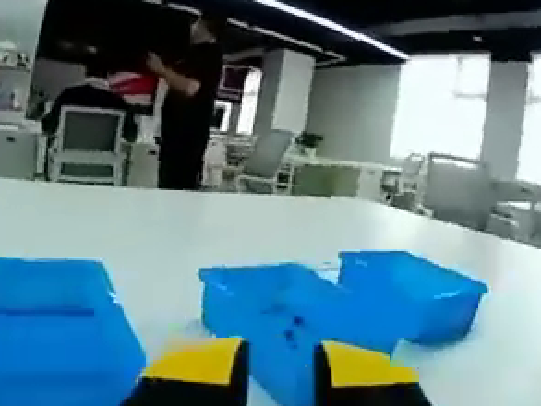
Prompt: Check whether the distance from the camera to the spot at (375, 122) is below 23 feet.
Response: yes

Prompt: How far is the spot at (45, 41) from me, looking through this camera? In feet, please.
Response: I'd say 13.1 feet.

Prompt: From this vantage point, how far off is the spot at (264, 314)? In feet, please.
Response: Somewhere near 1.3 feet.

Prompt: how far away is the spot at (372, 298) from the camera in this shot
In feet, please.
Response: 1.4 feet or so.

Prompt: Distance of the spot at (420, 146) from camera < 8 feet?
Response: no

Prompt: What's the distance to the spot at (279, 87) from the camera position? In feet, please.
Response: That's 16.6 feet.

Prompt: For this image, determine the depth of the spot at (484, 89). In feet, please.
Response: Roughly 14.2 feet from the viewpoint.

